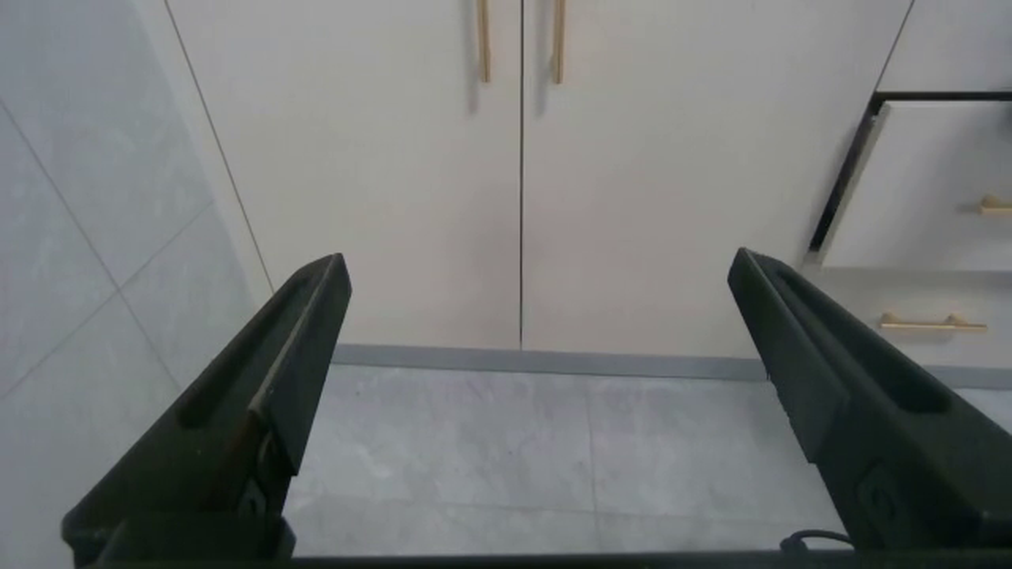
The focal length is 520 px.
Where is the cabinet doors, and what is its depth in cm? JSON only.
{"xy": [664, 143], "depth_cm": 65.1}
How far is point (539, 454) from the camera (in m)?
0.88
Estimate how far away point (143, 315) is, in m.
0.62
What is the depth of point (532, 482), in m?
0.84
